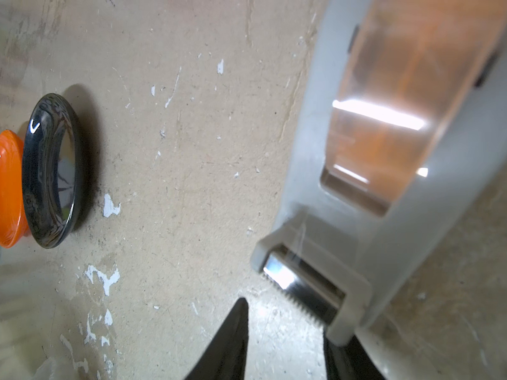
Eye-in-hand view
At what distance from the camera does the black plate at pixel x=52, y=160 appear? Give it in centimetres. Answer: 23.7
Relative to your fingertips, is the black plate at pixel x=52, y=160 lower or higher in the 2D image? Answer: higher
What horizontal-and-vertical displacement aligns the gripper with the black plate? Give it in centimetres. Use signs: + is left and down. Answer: (+26.0, -0.9)
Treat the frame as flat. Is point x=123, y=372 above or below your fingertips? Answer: below
